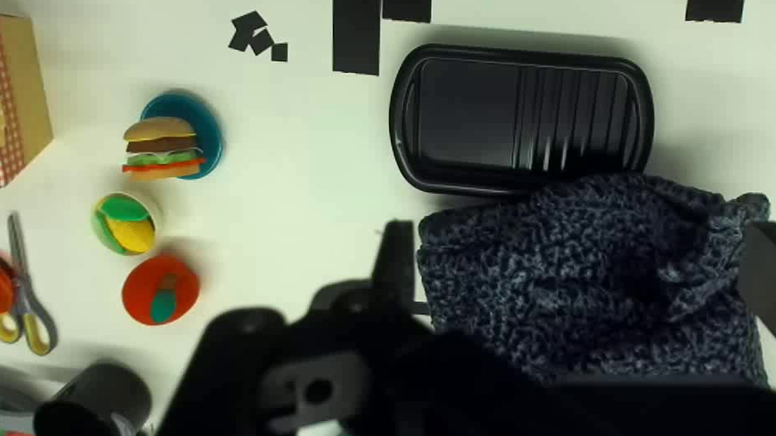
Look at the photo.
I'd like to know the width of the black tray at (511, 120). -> 14.4 cm.
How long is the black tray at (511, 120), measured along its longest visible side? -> 26.1 cm.
